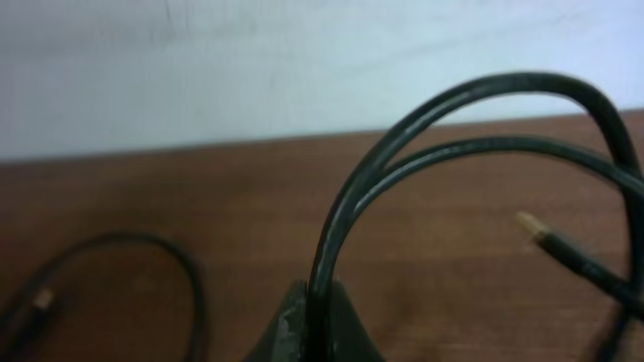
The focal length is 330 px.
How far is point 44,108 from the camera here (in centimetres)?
34.7

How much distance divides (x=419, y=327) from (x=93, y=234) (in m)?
0.32

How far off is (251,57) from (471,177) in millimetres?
226

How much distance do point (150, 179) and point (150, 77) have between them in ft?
0.37

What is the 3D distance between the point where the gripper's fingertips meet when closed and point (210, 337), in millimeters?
181

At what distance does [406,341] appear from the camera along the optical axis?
0.21 metres

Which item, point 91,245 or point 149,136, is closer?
point 91,245

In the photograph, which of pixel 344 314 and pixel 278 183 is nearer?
pixel 344 314

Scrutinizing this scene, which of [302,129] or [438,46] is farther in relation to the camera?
[302,129]

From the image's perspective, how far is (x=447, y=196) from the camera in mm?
282

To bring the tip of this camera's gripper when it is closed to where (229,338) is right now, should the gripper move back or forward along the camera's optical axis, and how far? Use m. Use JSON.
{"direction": "forward", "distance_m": 0.138}

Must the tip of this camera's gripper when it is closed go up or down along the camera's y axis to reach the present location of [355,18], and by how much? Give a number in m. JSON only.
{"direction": "up", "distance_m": 0.167}

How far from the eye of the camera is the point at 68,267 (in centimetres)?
30.1

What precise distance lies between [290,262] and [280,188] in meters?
0.08

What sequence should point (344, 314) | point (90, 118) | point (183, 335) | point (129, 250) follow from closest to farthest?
1. point (344, 314)
2. point (183, 335)
3. point (129, 250)
4. point (90, 118)

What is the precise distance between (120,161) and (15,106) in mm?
111

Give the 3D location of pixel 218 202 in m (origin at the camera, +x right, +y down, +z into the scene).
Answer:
(-0.103, 0.020, 0.323)

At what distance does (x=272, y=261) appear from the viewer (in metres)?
0.27

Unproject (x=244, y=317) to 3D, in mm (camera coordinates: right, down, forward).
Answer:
(-59, 101, 242)

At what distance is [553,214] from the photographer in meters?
0.25

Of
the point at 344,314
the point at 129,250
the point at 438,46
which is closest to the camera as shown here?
the point at 344,314

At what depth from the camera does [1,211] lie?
1.218 feet

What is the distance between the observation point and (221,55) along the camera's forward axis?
0.969 feet

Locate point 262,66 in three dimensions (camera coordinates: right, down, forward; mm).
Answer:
(-57, -107, 302)

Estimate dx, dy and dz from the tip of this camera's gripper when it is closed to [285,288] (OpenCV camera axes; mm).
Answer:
(-28, 48, 156)

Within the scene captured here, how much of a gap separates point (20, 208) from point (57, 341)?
0.20 metres

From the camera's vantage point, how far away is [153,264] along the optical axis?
11.31 inches
